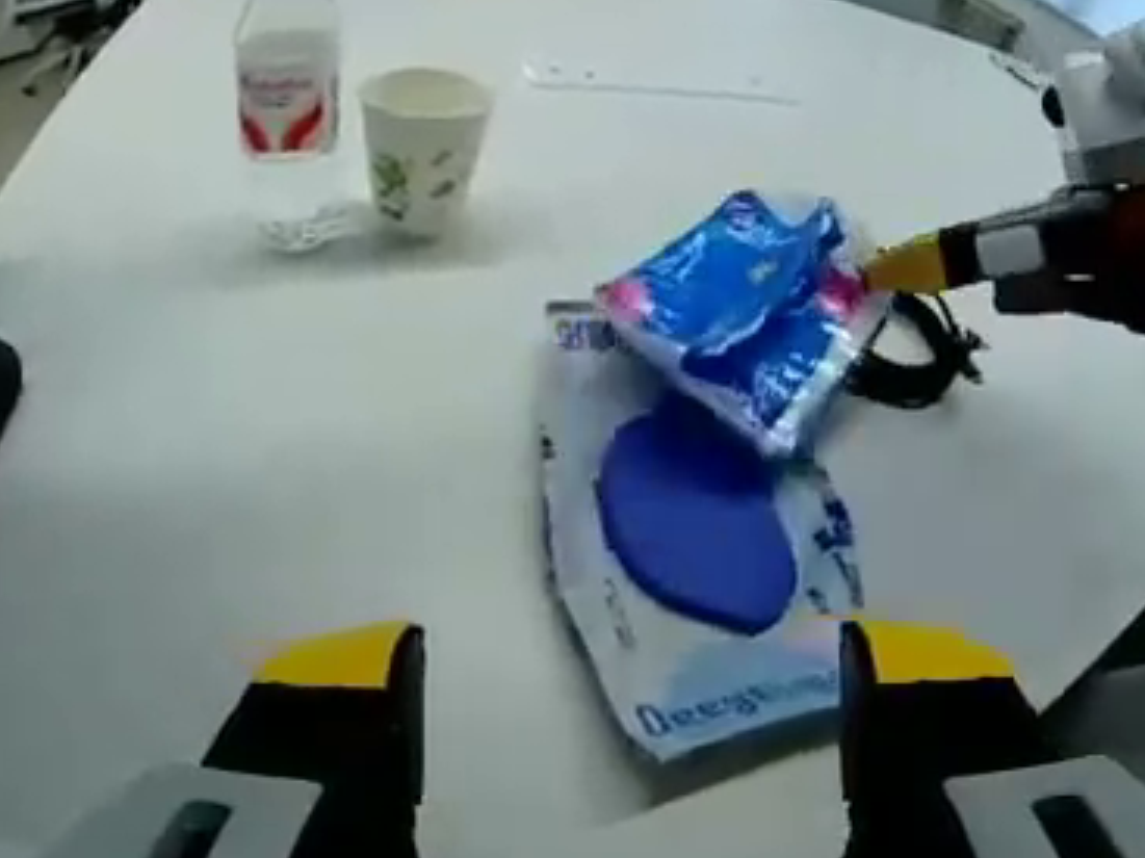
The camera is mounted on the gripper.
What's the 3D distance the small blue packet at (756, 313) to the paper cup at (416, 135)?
18.3cm.
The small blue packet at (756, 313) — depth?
28.1cm.
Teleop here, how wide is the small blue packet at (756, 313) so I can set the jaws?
10.0cm.
